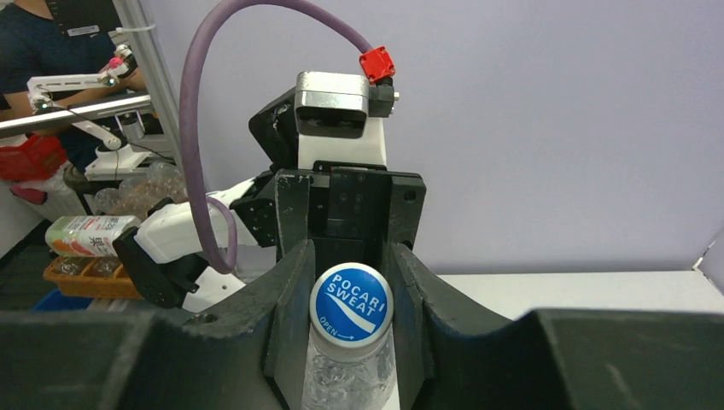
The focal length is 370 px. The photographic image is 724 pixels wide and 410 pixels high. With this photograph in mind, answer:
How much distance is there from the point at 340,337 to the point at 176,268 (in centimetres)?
44.0

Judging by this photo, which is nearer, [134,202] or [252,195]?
[252,195]

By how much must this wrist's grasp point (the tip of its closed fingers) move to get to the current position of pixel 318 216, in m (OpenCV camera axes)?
(-0.025, -0.010, 0.104)

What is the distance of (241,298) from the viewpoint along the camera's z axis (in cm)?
8.9

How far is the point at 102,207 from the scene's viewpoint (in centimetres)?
93.5

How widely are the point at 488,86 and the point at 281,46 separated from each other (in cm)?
33.0

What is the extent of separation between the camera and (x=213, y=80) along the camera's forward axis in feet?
1.953

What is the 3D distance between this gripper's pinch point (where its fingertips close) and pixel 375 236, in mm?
109

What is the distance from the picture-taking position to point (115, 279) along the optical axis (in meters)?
0.844

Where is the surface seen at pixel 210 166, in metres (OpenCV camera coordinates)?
(-0.277, -0.071, 0.688)

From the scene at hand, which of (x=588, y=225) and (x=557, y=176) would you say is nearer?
(x=557, y=176)

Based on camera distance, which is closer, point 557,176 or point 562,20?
point 562,20

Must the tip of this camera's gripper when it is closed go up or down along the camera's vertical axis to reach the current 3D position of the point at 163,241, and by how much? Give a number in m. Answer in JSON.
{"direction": "down", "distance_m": 0.027}

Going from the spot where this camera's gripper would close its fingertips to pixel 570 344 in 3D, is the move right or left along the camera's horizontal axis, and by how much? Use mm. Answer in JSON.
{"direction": "right", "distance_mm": 22}

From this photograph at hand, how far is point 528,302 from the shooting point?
0.752m

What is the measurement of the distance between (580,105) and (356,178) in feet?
1.749

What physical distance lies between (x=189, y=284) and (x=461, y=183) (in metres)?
0.488

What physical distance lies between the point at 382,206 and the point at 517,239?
61.7cm

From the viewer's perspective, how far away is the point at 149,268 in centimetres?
46.8

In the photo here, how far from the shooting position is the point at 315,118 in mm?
221

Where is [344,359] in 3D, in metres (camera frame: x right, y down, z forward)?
(-0.005, 0.053, 0.127)

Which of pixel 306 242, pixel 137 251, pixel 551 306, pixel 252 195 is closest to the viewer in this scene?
pixel 306 242

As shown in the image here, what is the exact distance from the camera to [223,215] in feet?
1.261

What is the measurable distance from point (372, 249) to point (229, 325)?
19.7 centimetres

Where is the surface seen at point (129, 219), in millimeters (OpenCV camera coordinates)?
(-506, 32, 809)

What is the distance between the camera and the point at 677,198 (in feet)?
2.311

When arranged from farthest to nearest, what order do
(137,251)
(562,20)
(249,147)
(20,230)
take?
(20,230) > (249,147) > (562,20) > (137,251)
